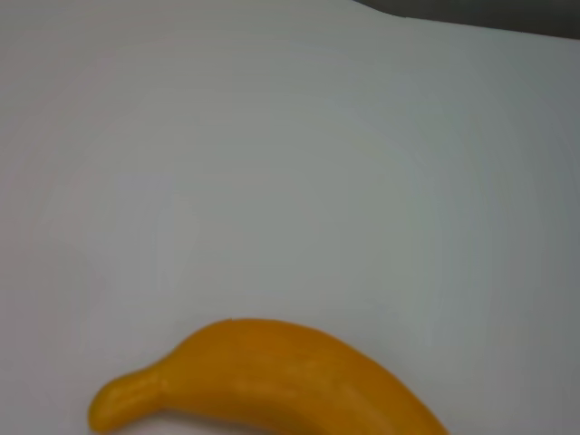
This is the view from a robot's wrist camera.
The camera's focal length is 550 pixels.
What's the z-distance of the point at [286, 221] from the camera? (Unit: cm) Answer in JSON. -> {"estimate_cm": 29.5}
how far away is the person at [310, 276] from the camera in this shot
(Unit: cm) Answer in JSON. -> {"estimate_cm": null}
Tell me the distance between the point at [576, 177] and the point at [375, 116]. (Unit: cm) Answer in JSON. -> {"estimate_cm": 13.0}
Distance of the banana at [263, 381] from camera < 12 centimetres? Answer in JSON. -> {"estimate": false}
